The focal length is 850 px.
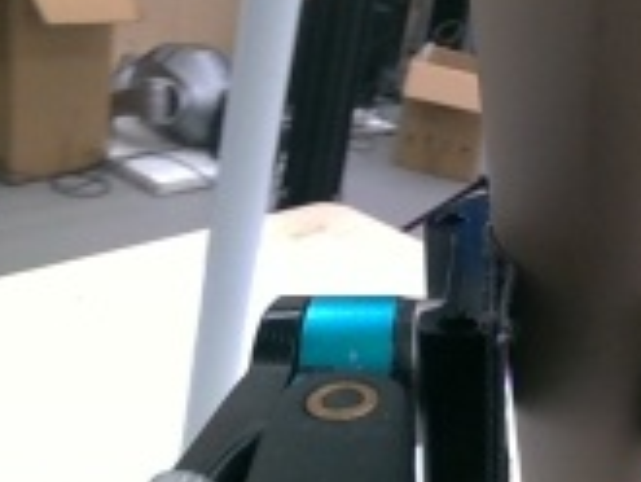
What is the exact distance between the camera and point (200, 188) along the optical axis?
2.39 m

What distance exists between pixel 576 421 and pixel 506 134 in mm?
34

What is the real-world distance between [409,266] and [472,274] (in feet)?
1.76

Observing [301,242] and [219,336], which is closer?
[219,336]

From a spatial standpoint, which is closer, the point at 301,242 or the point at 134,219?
the point at 301,242

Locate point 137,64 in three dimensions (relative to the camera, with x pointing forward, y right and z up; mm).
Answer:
(2625, -513, 518)

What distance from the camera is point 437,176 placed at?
9.002ft

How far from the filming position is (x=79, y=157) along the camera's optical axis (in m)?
2.37

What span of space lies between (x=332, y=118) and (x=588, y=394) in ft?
4.34

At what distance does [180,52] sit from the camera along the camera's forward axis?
2.60m

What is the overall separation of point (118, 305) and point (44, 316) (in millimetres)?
39

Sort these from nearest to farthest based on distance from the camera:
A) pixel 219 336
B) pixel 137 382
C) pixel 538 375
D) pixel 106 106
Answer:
pixel 538 375, pixel 219 336, pixel 137 382, pixel 106 106

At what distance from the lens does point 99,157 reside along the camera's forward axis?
2413 mm

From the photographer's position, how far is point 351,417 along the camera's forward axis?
69 millimetres

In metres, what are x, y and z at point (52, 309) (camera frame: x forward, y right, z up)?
(0.500, -0.141, -0.037)

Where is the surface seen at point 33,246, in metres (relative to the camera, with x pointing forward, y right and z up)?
(1.981, -0.599, -0.012)

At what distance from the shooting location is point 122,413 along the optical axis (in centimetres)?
39.9

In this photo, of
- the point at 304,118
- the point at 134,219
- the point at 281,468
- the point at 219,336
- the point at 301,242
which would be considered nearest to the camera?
the point at 281,468

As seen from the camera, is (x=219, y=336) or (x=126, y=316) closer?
(x=219, y=336)

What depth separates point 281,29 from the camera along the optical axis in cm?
28.6

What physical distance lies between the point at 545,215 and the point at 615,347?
0.056 feet

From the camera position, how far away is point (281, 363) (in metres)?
0.09

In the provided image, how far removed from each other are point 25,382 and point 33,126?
1.94 meters
